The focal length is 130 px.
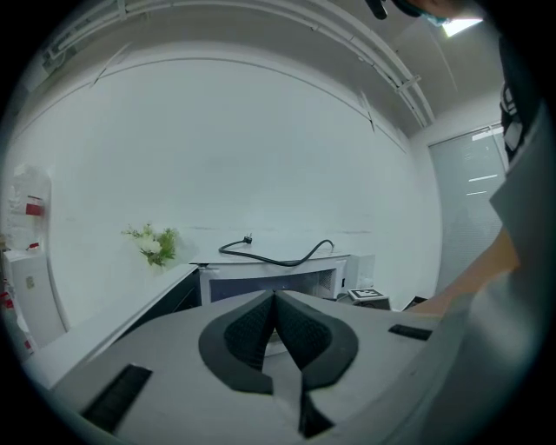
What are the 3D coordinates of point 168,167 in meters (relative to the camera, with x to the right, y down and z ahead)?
(-0.475, -0.240, 0.445)

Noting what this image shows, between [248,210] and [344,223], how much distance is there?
560 mm

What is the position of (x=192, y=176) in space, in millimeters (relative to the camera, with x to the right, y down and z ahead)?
(-366, -194, 481)

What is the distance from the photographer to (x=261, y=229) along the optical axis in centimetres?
56.7

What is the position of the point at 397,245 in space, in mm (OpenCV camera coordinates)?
(1133, 219, 992)

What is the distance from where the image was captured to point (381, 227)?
88.9 cm

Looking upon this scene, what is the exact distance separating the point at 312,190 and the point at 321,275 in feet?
1.468

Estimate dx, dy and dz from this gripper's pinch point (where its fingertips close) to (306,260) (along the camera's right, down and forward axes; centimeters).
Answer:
(5.1, 2.8, 16.4)

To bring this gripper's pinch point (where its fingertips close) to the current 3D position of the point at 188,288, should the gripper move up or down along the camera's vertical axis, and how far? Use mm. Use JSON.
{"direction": "down", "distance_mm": 36}

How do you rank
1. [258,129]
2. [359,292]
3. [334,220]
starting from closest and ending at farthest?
[359,292]
[258,129]
[334,220]

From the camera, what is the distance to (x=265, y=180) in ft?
1.928

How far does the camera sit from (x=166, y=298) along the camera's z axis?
0.091 metres

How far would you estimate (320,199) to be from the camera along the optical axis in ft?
2.246

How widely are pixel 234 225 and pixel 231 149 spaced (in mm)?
350

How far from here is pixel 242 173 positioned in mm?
554

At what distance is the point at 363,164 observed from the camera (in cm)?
85.3

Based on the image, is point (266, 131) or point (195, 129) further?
point (266, 131)

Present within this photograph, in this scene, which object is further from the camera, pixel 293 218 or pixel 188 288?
pixel 293 218

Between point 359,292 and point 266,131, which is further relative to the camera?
point 266,131

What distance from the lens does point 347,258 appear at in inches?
12.83

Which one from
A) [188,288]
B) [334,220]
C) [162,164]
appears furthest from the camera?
[334,220]

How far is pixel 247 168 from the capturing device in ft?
1.842

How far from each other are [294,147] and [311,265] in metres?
0.625

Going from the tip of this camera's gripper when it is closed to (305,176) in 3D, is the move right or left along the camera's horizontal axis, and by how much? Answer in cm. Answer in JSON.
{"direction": "right", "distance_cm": 13.2}

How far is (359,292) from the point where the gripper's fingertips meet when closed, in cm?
21.5

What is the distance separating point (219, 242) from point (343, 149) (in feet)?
3.103

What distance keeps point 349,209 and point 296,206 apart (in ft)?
1.245
